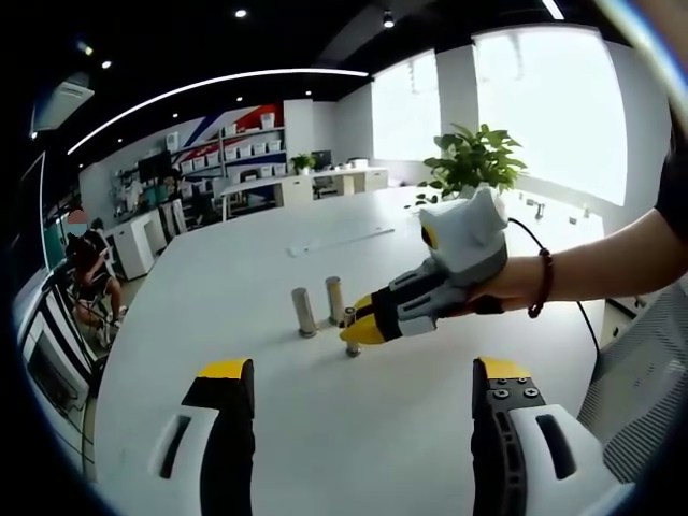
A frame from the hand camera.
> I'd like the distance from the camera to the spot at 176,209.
111.5 inches
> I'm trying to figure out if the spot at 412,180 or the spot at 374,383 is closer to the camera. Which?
the spot at 374,383
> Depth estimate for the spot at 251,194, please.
155.7 inches
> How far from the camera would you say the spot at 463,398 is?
7.1 inches
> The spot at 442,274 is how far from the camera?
8.5 inches
